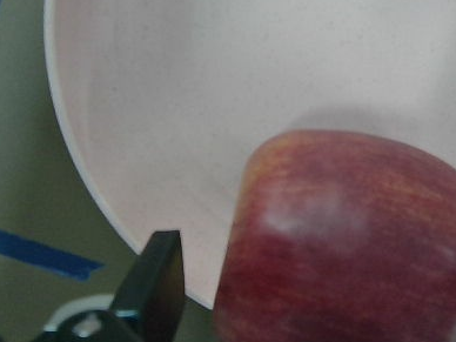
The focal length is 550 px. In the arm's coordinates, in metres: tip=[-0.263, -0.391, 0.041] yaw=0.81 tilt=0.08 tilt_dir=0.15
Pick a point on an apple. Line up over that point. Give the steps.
Apple: at (350, 256)
Going straight down, the gripper lands at: (346, 246)
Offset right in the image ≈ -0.002 m
Offset up in the image ≈ 0.012 m
Image right, in the arm's axes = (cos(yaw), sin(yaw)) = (cos(0.81), sin(0.81)) = (0.689, 0.724)
Image up, in the arm's axes = (-sin(yaw), cos(yaw)) = (-0.724, 0.689)
Move = offset right * image right + offset up * image up = -0.002 * (0.689, 0.724) + 0.012 * (-0.724, 0.689) = (-0.010, 0.007) m
Goal = tip + move = (-0.263, -0.391) + (-0.010, 0.007) = (-0.273, -0.384) m
Length of the move = sqrt((-0.010)^2 + 0.007^2) = 0.012 m
Lined up already (within 0.02 m)? 0.012 < 0.02, so yes
